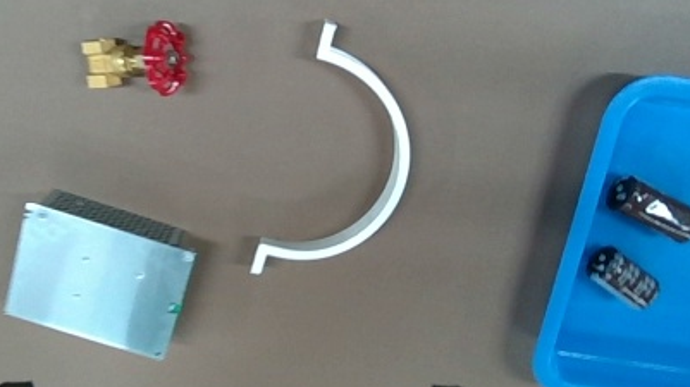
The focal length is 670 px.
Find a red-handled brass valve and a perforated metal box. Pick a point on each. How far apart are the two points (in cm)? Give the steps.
Red-handled brass valve: pixel (114, 59), depth ~ 47.2 cm
Perforated metal box: pixel (102, 272), depth ~ 50.5 cm
Offset across the image ~ 15.7 cm
Depth offset = 50.5 - 47.2 = 3.3 cm
Distance = sqrt(offset across the image**2 + depth offset**2) = sqrt(15.7**2 + 3.3**2) = 16.0 cm
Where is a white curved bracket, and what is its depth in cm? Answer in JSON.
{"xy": [320, 248], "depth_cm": 51.2}
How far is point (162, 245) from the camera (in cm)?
49.8
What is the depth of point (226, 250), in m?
0.538
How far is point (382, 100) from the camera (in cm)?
47.5
